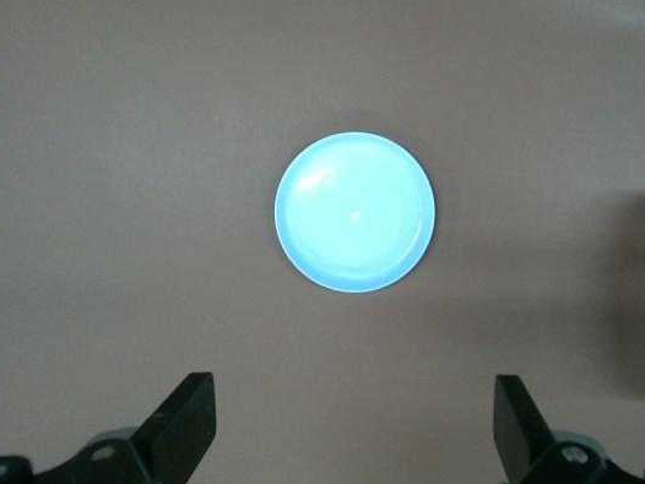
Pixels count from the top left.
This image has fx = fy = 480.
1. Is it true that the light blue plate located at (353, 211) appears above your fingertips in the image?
Yes.
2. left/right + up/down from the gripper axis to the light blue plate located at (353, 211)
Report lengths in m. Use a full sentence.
The sideways and vertical offset from the gripper's axis to the light blue plate located at (353, 211) is 0.026 metres to the left and 0.040 metres up.
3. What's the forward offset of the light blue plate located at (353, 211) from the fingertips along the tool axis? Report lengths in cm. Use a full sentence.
Along the gripper's pointing direction, the light blue plate located at (353, 211) lies ahead of the fingertips by 40.5 centimetres.
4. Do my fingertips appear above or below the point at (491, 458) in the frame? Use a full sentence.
In the frame, the fingertips are above the point at (491, 458).
